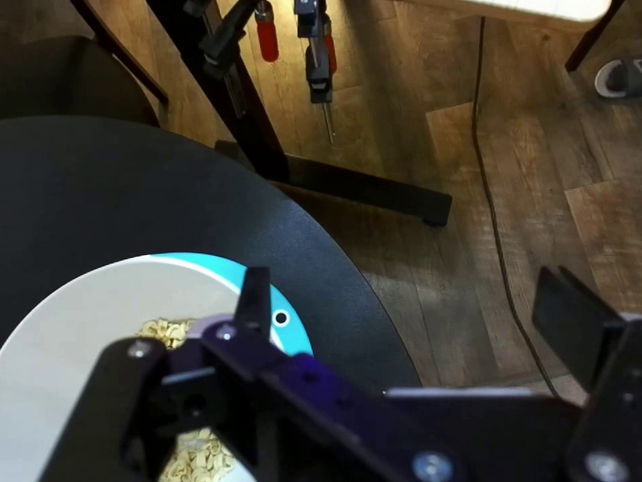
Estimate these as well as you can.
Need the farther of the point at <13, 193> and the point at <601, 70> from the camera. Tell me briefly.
Farther: the point at <601, 70>
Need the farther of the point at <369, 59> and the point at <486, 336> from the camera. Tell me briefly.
Farther: the point at <369, 59>
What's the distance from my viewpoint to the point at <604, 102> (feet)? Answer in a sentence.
The camera is 4.6 ft from the point at <604, 102>.
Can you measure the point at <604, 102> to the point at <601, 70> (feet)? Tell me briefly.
Close to 0.3 ft.
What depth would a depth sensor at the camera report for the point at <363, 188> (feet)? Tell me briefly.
Maybe 4.4 ft.
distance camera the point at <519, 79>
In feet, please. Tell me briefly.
Maybe 4.7 ft.
